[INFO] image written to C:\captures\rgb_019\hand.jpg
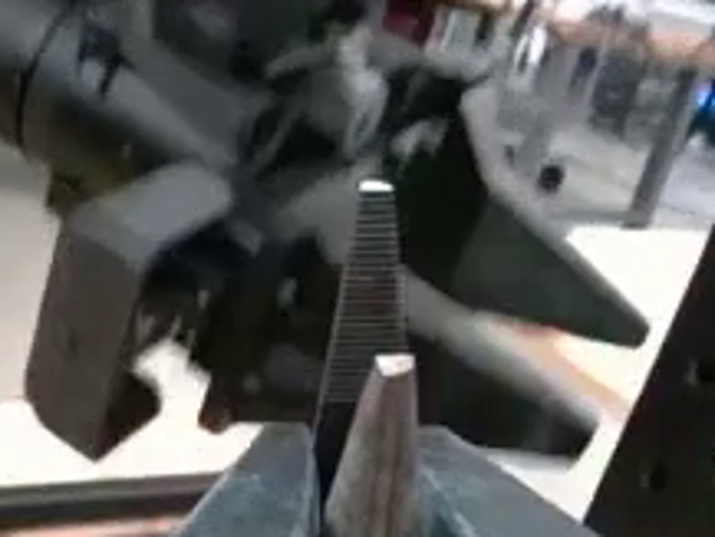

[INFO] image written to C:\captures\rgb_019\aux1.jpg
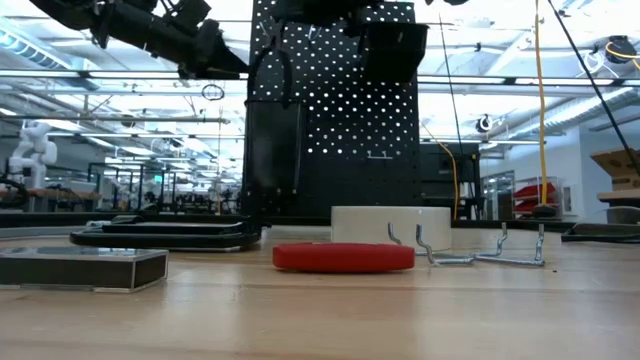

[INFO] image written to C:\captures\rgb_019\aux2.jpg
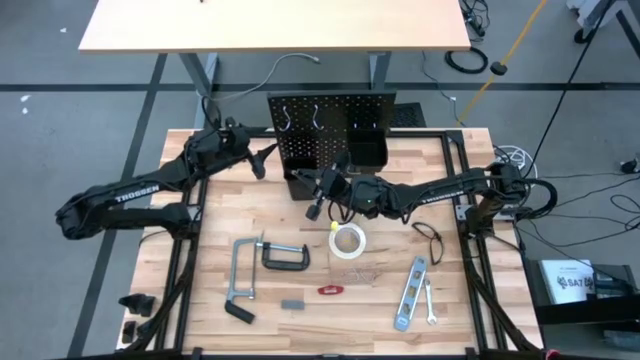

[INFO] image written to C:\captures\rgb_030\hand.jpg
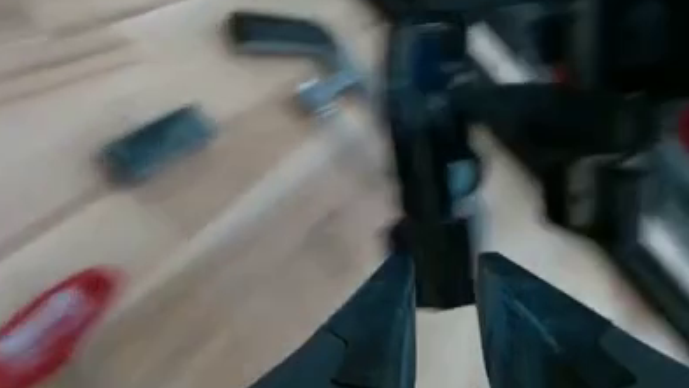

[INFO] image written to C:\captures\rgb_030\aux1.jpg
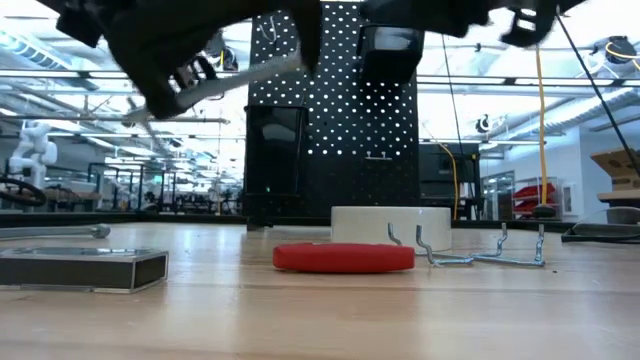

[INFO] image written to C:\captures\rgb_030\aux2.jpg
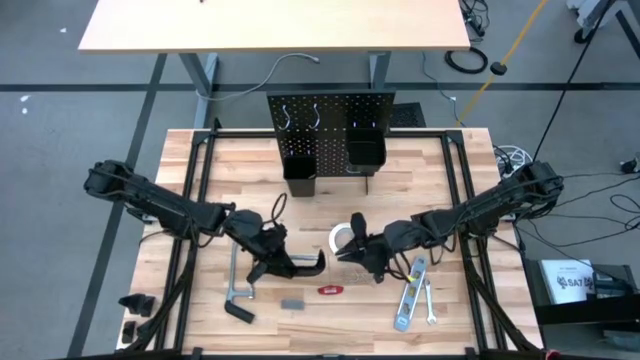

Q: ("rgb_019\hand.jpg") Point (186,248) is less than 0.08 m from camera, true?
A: no
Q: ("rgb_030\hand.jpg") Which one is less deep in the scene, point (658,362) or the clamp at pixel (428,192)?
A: point (658,362)
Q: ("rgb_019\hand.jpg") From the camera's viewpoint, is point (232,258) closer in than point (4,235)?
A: yes
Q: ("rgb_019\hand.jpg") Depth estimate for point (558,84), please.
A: 3.51 m
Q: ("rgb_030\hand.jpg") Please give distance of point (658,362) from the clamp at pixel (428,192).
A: 0.09 m
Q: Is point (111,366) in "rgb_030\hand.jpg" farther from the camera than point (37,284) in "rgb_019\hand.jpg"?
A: no
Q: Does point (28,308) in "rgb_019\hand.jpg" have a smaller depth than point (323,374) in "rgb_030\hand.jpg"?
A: no
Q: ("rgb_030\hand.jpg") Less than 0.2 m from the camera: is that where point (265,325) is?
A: no
